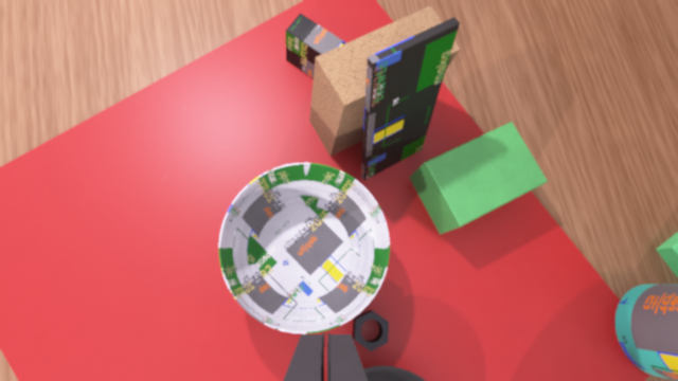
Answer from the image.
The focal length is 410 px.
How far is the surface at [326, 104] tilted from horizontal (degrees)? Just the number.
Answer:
90
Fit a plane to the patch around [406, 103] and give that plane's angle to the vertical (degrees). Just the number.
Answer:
15
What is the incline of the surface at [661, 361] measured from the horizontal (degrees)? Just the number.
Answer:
90
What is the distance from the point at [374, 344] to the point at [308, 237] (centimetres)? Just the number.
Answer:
9.6
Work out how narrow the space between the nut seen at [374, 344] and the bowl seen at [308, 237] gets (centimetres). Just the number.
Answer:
1.7
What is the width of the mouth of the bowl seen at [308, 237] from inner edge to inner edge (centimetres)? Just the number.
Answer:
11.3
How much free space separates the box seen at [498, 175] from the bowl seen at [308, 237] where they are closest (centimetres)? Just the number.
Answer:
5.2
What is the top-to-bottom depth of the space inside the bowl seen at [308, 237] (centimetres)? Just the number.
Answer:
5.3
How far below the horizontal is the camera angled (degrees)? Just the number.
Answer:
75
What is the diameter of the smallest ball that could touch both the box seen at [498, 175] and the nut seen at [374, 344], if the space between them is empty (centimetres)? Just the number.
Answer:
8.5
